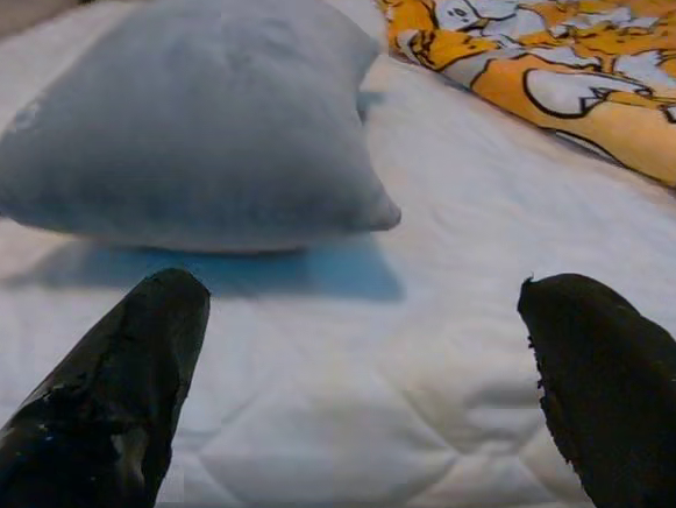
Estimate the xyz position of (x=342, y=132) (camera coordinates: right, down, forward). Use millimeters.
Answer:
(2, -70, 273)

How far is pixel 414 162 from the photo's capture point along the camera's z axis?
1.473 feet

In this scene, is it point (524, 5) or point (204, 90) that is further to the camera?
point (524, 5)

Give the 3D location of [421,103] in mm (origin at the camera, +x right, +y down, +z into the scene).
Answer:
(100, -181, 569)

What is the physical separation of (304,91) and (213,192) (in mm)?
81

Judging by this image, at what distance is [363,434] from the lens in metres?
0.26

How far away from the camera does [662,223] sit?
372mm

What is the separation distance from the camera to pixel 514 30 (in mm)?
795

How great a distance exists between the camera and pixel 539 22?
0.82 m

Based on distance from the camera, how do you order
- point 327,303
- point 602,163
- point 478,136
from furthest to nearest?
point 478,136
point 602,163
point 327,303

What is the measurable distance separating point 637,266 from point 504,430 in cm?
16.5

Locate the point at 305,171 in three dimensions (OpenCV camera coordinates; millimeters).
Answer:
(-18, -44, 254)

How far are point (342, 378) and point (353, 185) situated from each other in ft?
0.36

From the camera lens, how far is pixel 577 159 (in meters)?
0.45

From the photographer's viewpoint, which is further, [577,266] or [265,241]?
[577,266]

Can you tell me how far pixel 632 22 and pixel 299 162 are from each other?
0.87 metres

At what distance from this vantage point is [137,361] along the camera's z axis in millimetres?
68

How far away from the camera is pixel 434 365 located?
0.890ft

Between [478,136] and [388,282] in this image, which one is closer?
[388,282]

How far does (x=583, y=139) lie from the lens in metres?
0.46

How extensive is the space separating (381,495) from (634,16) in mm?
983

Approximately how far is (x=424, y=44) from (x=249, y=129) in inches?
19.07

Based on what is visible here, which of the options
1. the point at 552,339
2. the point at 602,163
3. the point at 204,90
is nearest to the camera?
the point at 552,339
